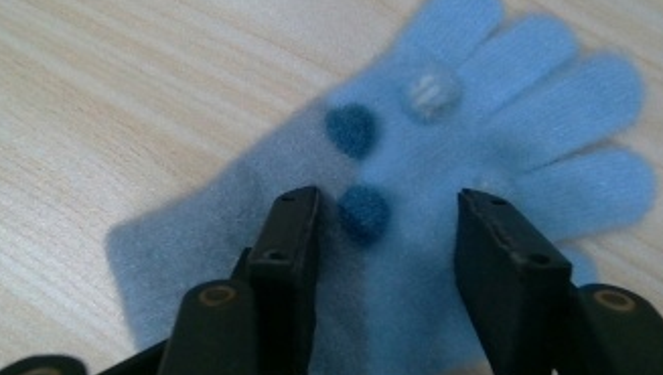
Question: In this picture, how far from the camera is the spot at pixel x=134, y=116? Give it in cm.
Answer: 11.8 centimeters

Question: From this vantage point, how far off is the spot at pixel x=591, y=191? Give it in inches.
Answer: 3.5 inches

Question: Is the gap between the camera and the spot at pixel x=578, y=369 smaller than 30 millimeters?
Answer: no

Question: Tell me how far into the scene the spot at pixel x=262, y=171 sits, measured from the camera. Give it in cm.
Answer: 9.3 centimeters

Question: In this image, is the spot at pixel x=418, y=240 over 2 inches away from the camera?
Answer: yes

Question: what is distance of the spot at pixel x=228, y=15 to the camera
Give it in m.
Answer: 0.120 meters

